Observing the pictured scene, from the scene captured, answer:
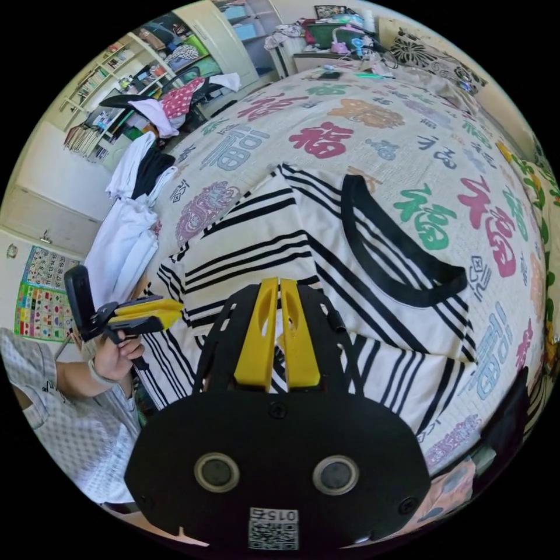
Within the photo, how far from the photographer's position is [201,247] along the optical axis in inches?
9.00

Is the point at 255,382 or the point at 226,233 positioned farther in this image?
the point at 226,233

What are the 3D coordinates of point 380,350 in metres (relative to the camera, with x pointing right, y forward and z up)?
(0.106, 0.142, -0.068)

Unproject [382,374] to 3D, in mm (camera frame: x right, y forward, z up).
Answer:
(112, 137, -95)

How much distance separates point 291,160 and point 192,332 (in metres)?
0.302

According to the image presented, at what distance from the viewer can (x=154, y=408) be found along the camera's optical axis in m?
0.227

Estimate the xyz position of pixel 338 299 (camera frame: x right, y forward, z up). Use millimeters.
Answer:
(64, 164, -16)

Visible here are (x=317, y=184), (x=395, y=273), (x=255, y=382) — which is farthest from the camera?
(x=317, y=184)

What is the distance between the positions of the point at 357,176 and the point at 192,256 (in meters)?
0.254

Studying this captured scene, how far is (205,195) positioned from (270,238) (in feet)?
0.570

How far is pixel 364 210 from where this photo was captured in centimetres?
16.9

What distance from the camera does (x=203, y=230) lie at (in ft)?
0.784

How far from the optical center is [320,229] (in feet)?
0.601

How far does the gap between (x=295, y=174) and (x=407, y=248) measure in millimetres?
178

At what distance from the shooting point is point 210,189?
0.258 m

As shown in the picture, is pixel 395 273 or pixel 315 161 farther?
pixel 315 161

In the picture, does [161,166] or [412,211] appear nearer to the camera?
[412,211]

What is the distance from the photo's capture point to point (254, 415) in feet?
0.140

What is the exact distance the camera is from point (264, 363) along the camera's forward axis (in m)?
0.064

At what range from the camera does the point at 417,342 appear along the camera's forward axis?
0.131 m

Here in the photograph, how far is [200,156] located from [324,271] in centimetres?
39.7

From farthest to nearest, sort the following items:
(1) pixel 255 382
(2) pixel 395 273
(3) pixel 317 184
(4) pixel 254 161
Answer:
(4) pixel 254 161, (3) pixel 317 184, (2) pixel 395 273, (1) pixel 255 382

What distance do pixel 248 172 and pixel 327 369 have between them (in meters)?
0.295
